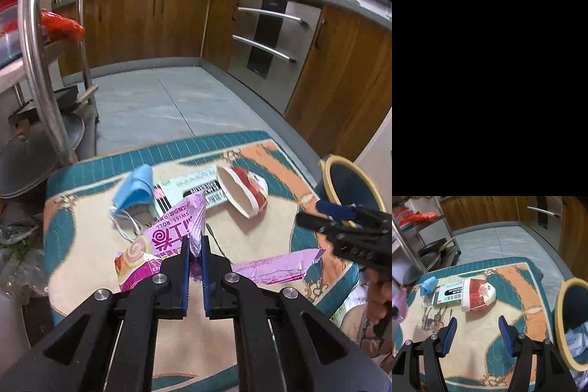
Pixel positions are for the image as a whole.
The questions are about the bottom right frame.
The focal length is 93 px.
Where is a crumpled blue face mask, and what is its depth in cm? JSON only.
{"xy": [428, 286], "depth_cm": 25.0}
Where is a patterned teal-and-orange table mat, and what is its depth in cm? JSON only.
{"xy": [530, 292], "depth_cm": 21.0}
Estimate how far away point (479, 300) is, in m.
0.20
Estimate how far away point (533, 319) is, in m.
0.17
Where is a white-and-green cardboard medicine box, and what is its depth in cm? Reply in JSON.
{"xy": [448, 295], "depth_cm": 25.4}
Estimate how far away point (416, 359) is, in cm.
5.3
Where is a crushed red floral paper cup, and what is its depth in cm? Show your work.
Pixel: (478, 295)
Opposite edges: (461, 294), (496, 293)
Apparent size = √((496 − 461)² + (294 − 293)²) = 35 px
True size ≈ 8.2 cm
Distance from the camera = focal length × true size ÷ apparent size = 93 × 8.2 ÷ 35 = 21.8 cm
